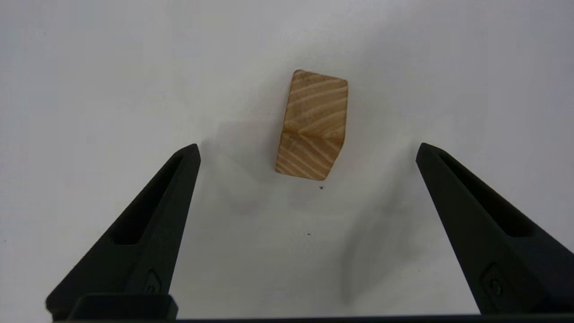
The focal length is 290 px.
### Tell me how long the triangular building block seen at x=313, y=125 is, end to end. [centimeters]
roughly 5 cm

### What's the distance from my viewpoint to the triangular building block seen at x=313, y=125 (centimeters)?
roughly 11 cm

### More than 5 cm wide: is that true of the triangular building block seen at x=313, y=125?
no

